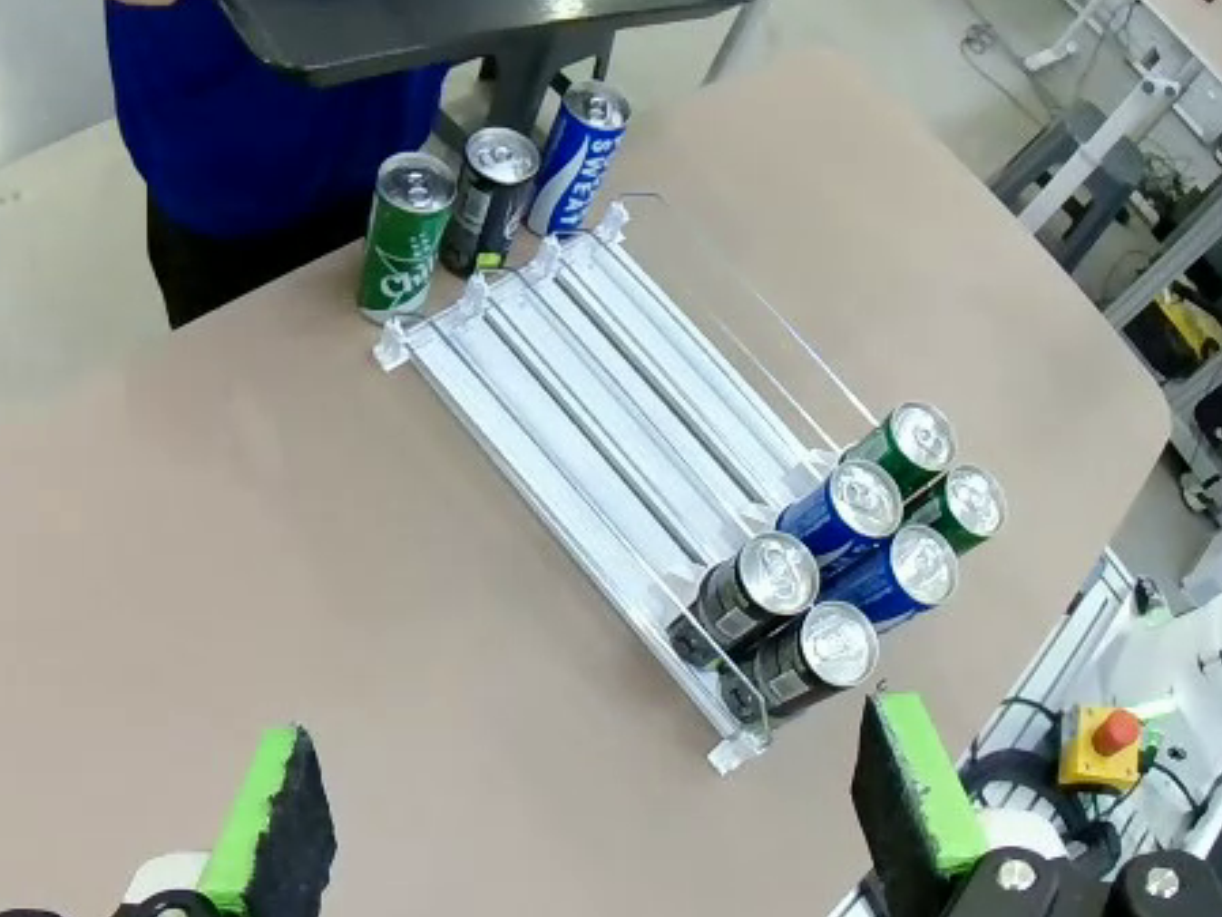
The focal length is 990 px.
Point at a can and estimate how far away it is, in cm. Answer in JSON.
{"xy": [417, 186], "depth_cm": 61.1}
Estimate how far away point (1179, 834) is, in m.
0.83
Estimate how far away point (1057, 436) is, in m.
0.85
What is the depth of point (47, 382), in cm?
154.8
